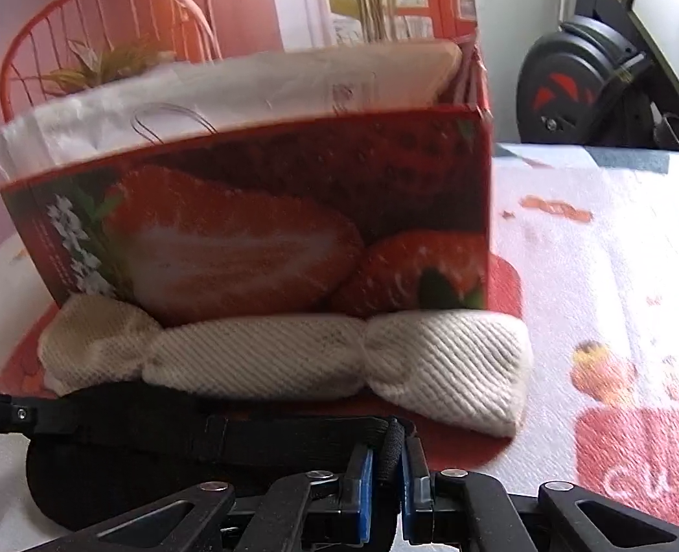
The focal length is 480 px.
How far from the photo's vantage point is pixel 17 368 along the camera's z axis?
1.049 ft

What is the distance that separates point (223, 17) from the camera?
73.7 centimetres

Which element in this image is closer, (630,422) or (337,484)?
(337,484)

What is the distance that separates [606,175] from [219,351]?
0.370m

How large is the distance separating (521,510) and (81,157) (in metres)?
0.288

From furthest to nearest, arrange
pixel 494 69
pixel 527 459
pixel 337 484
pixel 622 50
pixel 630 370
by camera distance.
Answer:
pixel 494 69 → pixel 622 50 → pixel 630 370 → pixel 527 459 → pixel 337 484

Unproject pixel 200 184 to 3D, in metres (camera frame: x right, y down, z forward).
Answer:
(-0.069, -0.046, 0.231)

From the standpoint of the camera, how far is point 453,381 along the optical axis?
204mm

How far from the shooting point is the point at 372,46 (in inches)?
7.93

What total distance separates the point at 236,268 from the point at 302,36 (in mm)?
682

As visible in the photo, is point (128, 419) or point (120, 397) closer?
point (128, 419)

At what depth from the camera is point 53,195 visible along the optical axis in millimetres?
258

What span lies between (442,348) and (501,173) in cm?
26.8

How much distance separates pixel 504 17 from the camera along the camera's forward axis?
3.774 ft

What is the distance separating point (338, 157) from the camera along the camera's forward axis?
0.679 feet

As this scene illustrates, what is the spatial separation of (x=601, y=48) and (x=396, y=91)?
908 millimetres

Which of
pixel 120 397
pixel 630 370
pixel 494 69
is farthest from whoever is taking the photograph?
pixel 494 69

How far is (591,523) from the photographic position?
64mm

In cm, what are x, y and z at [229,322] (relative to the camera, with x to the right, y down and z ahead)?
(-5.9, 2.4, 25.4)

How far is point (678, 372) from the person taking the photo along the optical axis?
204mm

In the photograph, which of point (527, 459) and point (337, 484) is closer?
point (337, 484)

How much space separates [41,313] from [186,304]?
0.660 feet

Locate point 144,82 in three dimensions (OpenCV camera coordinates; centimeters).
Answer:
(-10.8, -10.8, 23.7)
